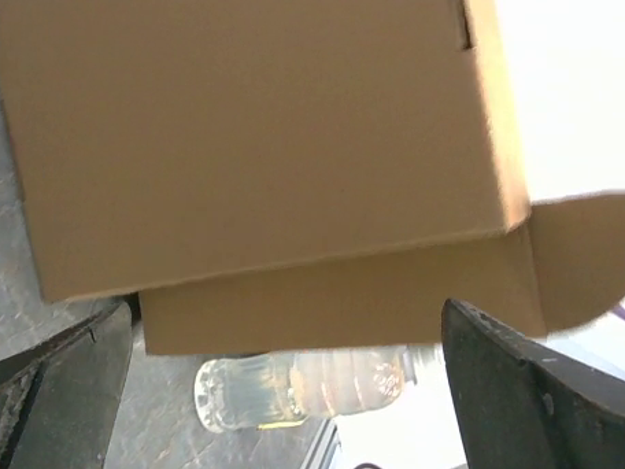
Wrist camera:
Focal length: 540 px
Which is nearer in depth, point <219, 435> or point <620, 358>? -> Point <620, 358> is in front.
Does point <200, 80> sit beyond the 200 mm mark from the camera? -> Yes.
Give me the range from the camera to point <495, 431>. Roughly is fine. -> Estimated at 111 mm.
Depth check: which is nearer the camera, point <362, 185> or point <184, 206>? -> Point <362, 185>.
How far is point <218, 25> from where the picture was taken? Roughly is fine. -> 237 mm.
